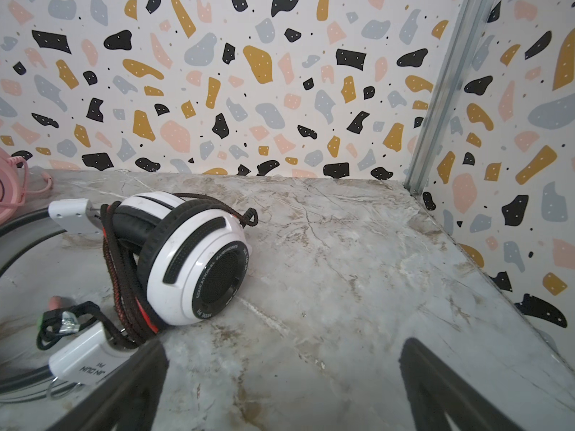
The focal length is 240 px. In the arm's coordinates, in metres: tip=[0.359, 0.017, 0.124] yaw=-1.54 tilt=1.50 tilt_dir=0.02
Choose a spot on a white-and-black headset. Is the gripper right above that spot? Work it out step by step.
White-and-black headset: pixel (188, 238)
Spot straight below the gripper: below the image
Error right in the image ≈ -0.068 m
Error up in the image ≈ 0.092 m
Image right, in the arm's axes = (cos(yaw), sin(yaw)) = (cos(-1.54), sin(-1.54)) = (0.031, -1.000)
Image up, in the arm's axes = (-sin(yaw), cos(yaw)) = (1.000, 0.031)
Move = error right × image right + error up × image up = -0.068 × (0.031, -1.000) + 0.092 × (1.000, 0.031) = (0.090, 0.071) m
Goal = tip + move = (0.359, 0.017) + (0.090, 0.071) = (0.449, 0.088) m
Distance to move = √(0.090² + 0.071²) = 0.115 m
Lined up (within 0.02 m)? 0.115 ≥ 0.02, so no
